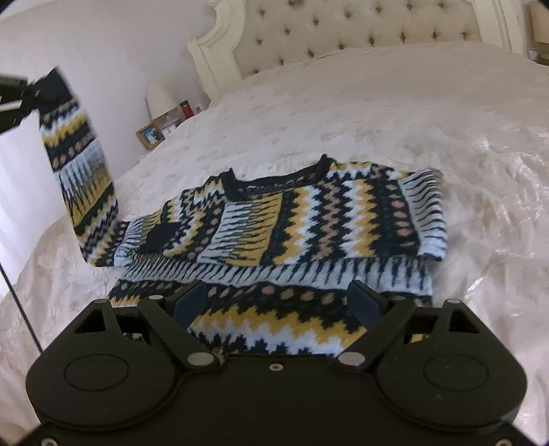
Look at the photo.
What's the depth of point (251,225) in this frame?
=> 0.30 m
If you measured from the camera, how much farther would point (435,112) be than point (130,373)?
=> 0.32 m
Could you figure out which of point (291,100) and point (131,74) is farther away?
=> point (131,74)
